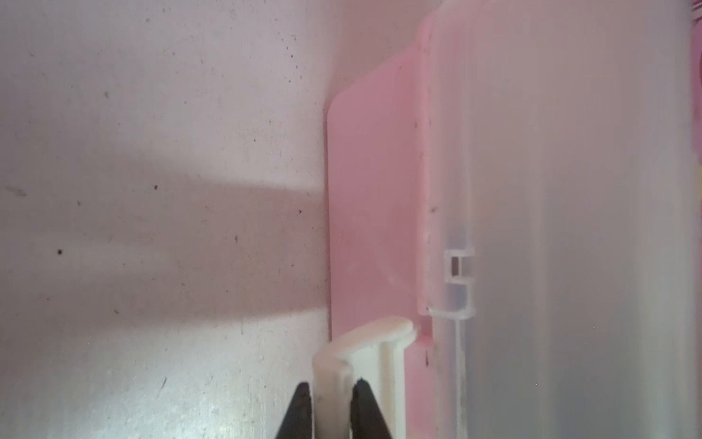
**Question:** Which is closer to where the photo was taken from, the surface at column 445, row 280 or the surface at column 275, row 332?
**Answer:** the surface at column 445, row 280

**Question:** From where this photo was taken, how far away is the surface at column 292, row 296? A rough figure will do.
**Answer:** about 156 millimeters

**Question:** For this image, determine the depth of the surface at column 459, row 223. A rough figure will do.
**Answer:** about 108 millimeters

